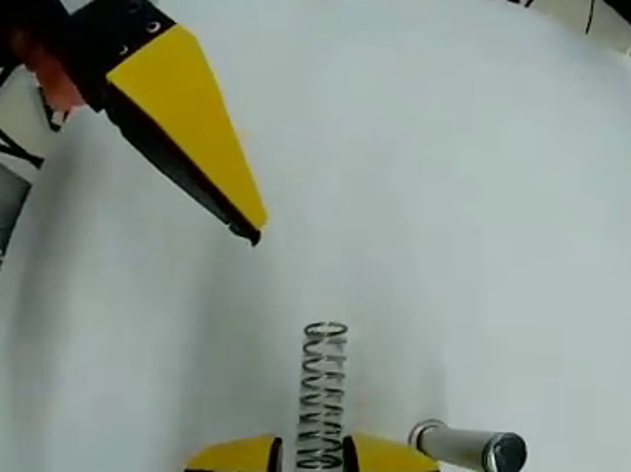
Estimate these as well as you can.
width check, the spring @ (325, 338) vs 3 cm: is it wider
no
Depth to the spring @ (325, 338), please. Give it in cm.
About 13.5 cm from the camera.
